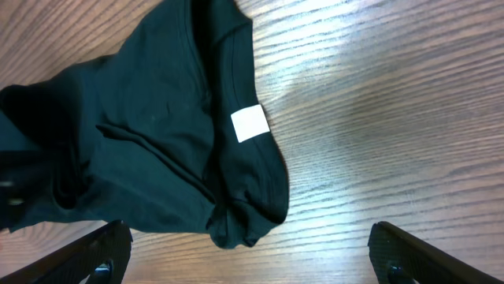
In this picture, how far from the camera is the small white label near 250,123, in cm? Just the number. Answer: 23.2
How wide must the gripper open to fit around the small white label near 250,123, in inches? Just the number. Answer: 1.2
